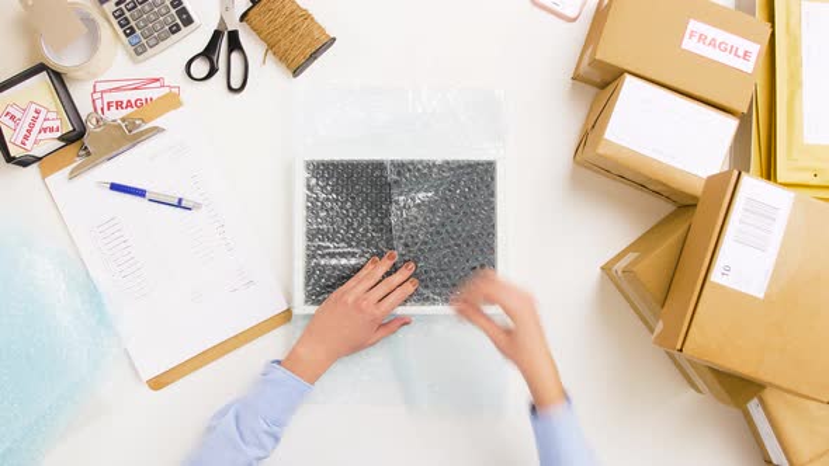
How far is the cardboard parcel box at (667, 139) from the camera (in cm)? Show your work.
Edge pixels: (588, 112), (725, 168)
True size ≈ 18.0 cm
Size in the image = √((725 - 588)² + (168 - 112)²) = 148 px
Focal length ≈ 590 px
Distance = focal length × true size / size in the image = 590 × 18.0 / 148 = 71.8 cm
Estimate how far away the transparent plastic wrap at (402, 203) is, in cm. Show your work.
Edge pixels: (401, 89), (401, 314)
True size ≈ 29.0 cm
Size in the image = 314 - 89 = 225 px
Distance = focal length × true size / size in the image = 590 × 29.0 / 225 = 76.0 cm
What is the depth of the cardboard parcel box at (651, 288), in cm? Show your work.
Edge pixels: (640, 235), (759, 389)
True size ≈ 23.8 cm
Size in the image = √((759 - 640)² + (389 - 235)²) = 195 px
Distance = focal length × true size / size in the image = 590 × 23.8 / 195 = 72.0 cm
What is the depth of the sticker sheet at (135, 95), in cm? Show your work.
Edge pixels: (90, 99), (179, 93)
True size ≈ 12.2 cm
Size in the image = √((179 - 90)² + (99 - 93)²) = 89 px
Distance = focal length × true size / size in the image = 590 × 12.2 / 89 = 80.9 cm
